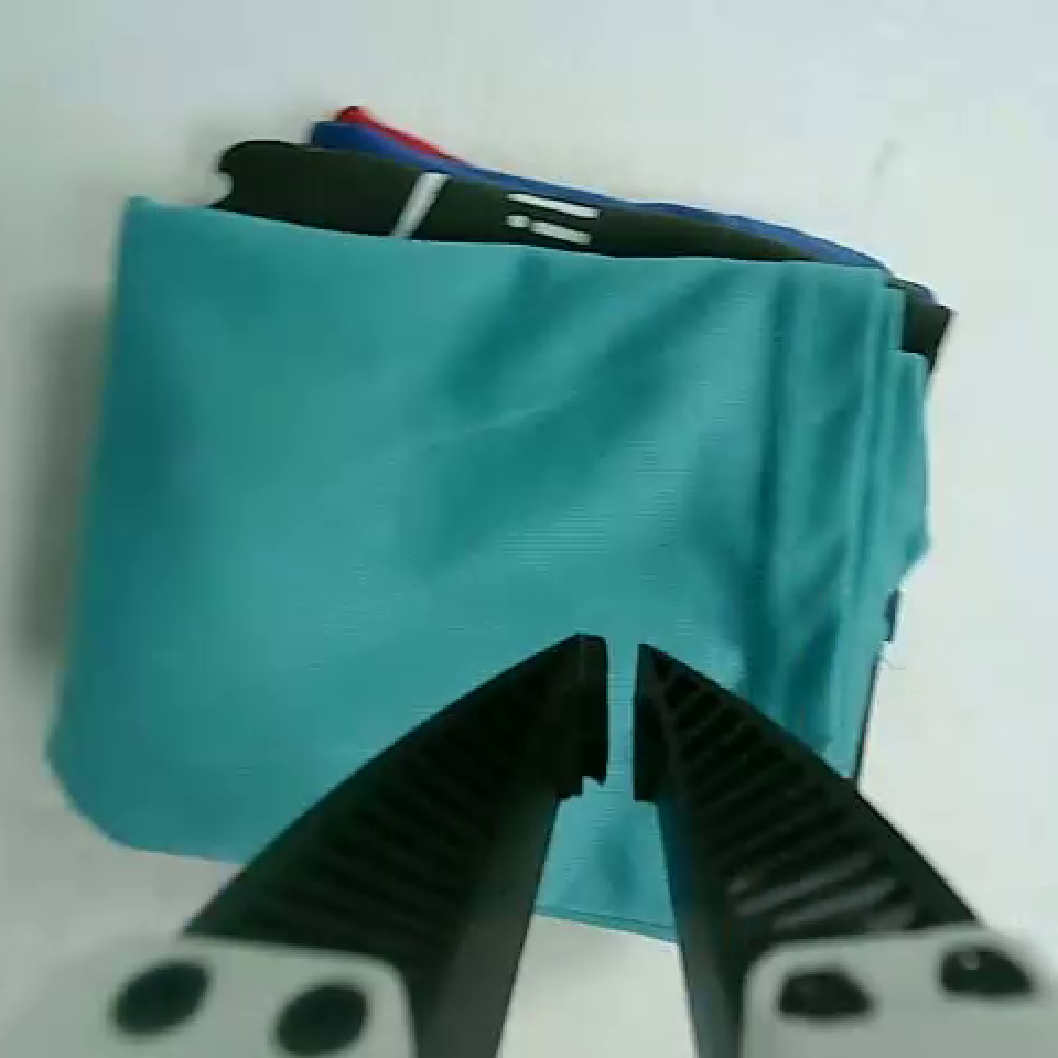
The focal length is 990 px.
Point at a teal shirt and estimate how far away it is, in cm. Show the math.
Location: (463, 483)
Opposite edges: (84, 507), (884, 620)
Size in pixels = sqrt((884 - 84)^2 + (620 - 507)^2) = 808 px
Actual size ≈ 16.1 cm
Distance = focal length * actual size / size in pixels = 990 * 16.1 / 808 = 19.7 cm
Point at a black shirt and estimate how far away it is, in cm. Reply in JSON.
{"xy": [311, 188], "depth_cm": 21.6}
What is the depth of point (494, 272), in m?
0.203
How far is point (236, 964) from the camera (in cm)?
7.5
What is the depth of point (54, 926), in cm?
22.9
